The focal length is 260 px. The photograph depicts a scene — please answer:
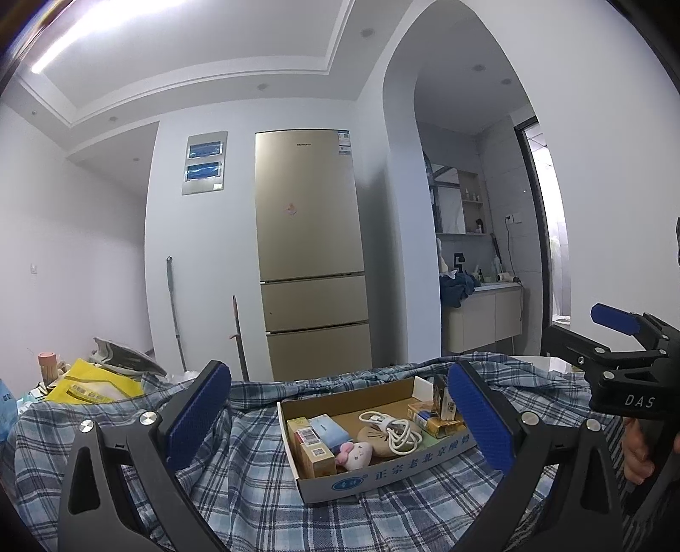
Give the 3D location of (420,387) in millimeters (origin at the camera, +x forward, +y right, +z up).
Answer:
(406, 137, -172)

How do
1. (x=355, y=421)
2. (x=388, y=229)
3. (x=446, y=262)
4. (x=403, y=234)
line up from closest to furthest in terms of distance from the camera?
1. (x=355, y=421)
2. (x=403, y=234)
3. (x=388, y=229)
4. (x=446, y=262)

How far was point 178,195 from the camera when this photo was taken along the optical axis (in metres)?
1.539

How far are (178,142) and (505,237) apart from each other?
2.837 meters

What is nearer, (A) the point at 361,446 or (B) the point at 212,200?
(A) the point at 361,446

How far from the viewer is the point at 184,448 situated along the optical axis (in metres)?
0.067

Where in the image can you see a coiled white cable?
[391, 427]

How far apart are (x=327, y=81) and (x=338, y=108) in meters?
0.286

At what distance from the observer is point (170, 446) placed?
0.197ft

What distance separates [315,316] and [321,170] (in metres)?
0.750

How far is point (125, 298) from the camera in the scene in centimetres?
242.2

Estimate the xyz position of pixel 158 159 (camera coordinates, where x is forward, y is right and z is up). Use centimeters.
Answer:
(147.8, -140.0, 98.4)

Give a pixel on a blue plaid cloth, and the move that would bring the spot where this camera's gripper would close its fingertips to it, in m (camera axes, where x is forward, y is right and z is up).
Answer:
(254, 500), offset (0.062, -0.088, -0.187)

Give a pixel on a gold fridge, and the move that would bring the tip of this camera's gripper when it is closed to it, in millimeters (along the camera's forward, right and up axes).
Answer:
(312, 271), offset (1134, -131, 106)

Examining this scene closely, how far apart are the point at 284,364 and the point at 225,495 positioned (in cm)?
107.0

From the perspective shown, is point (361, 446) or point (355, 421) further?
point (355, 421)

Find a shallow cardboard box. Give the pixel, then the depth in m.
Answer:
[382, 471], 0.207 m

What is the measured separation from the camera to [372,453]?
0.259 metres

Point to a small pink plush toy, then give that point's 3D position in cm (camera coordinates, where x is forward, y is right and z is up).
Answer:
[355,454], at (24.3, 1.8, -18.4)

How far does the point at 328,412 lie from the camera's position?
377 mm

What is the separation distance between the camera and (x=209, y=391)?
0.092m

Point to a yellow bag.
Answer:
[91,387]

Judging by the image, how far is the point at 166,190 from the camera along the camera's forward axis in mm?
1513
